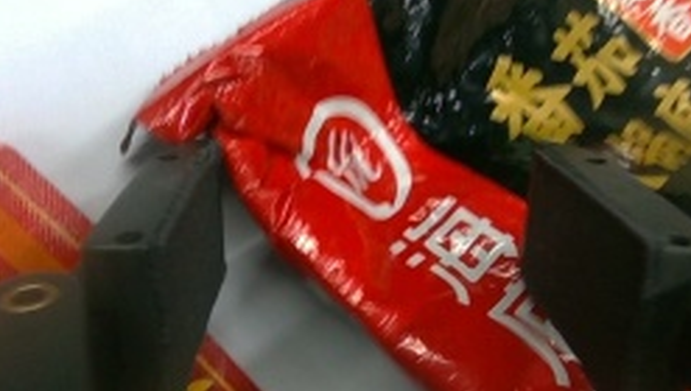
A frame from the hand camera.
Depth-wise, of pixel [460, 46] and pixel [407, 252], the nearer is pixel [407, 252].
The camera sees pixel [46, 303] at a depth of 7 centimetres.
From the camera's viewpoint, the farther of pixel [611, 12] and the red-and-black sauce packet located at [471, 241] is pixel [611, 12].
In camera coordinates, pixel [527, 138] has a depth of 13 centimetres.
Pixel [353, 224] sits 10 centimetres from the camera.
The depth of pixel [183, 135] is 10 centimetres.
The red-and-black sauce packet located at [471, 241] lies at a distance from pixel [183, 135] of about 5 centimetres.
